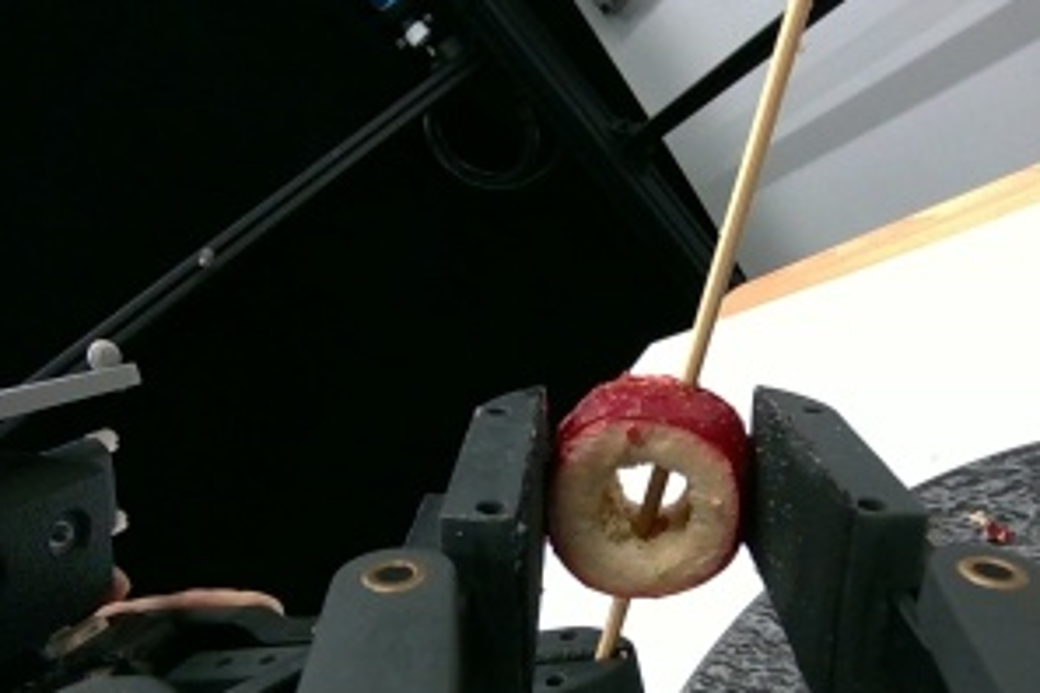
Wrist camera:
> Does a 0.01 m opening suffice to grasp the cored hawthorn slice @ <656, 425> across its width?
no
